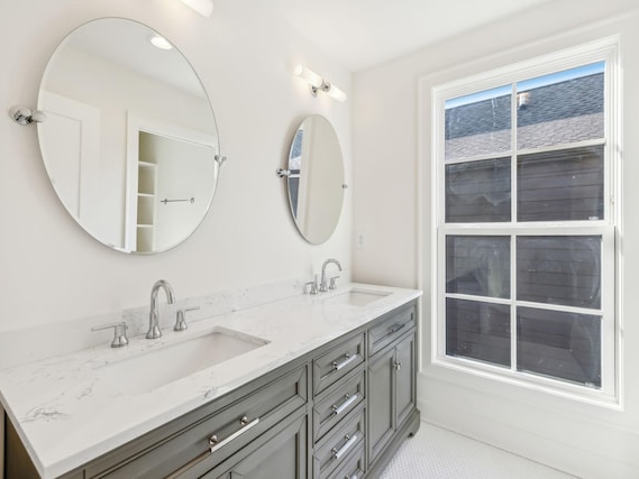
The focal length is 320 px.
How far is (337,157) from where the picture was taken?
7.53 feet

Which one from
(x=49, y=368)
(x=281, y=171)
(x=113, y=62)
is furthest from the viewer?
(x=281, y=171)

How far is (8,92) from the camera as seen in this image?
90 centimetres

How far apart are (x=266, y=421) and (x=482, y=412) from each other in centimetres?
160

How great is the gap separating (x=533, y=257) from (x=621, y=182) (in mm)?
531

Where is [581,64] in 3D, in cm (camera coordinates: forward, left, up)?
(176, -141, 94)

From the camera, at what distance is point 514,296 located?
75.9 inches

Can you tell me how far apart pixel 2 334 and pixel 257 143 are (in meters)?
1.25

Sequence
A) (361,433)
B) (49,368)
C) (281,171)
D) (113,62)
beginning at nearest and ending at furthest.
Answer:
1. (49,368)
2. (113,62)
3. (361,433)
4. (281,171)

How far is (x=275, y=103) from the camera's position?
1788 mm

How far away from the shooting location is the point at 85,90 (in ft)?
3.45

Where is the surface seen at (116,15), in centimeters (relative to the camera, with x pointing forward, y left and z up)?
(113, 73, 80)

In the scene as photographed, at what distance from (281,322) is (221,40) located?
52.4 inches

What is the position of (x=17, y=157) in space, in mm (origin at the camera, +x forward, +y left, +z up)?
(920, 889, 241)

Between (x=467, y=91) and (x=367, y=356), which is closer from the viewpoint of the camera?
(x=367, y=356)

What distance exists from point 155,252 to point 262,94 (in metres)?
1.01

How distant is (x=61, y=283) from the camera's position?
3.28 feet

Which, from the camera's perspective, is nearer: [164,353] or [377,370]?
[164,353]

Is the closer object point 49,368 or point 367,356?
point 49,368

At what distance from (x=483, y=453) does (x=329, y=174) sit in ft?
6.31

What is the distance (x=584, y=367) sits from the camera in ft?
5.76

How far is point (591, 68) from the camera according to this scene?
174 centimetres

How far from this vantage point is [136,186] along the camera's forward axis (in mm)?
1176
